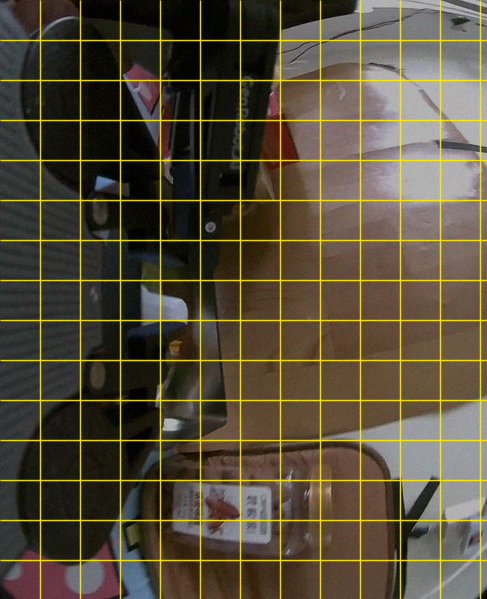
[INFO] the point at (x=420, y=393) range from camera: 26.0 cm
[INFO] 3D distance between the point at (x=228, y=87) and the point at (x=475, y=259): 37.4 cm
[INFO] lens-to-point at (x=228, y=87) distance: 6.6 cm
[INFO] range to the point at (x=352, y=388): 29.5 cm
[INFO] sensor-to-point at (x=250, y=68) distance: 6.4 cm
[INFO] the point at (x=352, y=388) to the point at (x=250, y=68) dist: 31.7 cm
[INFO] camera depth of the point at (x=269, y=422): 31.6 cm
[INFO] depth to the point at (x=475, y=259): 27.7 cm
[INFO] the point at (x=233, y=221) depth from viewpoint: 43.1 cm
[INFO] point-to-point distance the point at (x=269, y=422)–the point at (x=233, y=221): 30.0 cm
